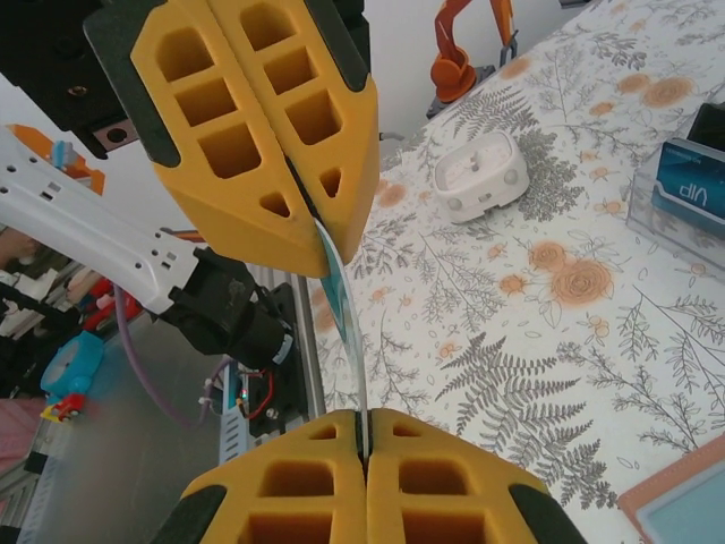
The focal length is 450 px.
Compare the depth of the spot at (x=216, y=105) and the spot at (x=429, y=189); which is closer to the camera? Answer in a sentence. Between the spot at (x=429, y=189) and the spot at (x=216, y=105), the nearer to the camera turns out to be the spot at (x=216, y=105).
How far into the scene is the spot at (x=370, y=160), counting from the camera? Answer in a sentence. The camera sees the spot at (x=370, y=160) at a depth of 10.1 centimetres.
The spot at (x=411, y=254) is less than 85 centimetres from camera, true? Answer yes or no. Yes
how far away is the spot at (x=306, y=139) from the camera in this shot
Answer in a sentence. The camera sees the spot at (x=306, y=139) at a depth of 10.4 centimetres.
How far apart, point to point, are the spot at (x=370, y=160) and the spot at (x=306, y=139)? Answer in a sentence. The spot at (x=370, y=160) and the spot at (x=306, y=139) are 1.6 centimetres apart.
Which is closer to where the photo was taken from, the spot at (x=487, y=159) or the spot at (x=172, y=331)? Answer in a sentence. The spot at (x=487, y=159) and the spot at (x=172, y=331) differ in depth, and the closer of them is the spot at (x=487, y=159).
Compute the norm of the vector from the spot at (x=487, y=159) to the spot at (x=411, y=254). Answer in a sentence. Taking depth into account, the spot at (x=487, y=159) and the spot at (x=411, y=254) are 12.7 centimetres apart.
